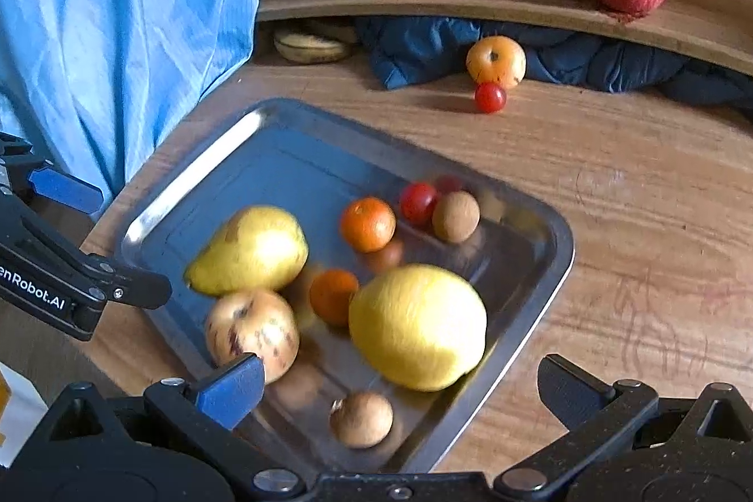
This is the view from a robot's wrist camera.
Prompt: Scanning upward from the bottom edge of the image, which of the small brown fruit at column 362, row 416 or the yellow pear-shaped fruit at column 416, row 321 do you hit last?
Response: the yellow pear-shaped fruit

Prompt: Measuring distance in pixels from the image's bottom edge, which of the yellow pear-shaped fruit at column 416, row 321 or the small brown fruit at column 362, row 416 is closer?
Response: the small brown fruit

